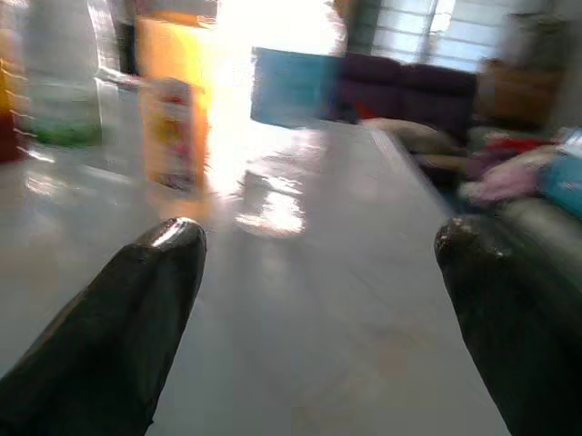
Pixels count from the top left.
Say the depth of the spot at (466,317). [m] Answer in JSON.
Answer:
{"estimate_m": 0.086}
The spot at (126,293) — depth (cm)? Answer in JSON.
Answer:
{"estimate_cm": 6.4}
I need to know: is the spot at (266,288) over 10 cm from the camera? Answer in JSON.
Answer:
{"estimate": true}
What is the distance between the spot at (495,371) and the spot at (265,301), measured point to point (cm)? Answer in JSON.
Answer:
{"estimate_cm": 20.0}
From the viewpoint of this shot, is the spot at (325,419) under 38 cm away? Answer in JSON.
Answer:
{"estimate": true}
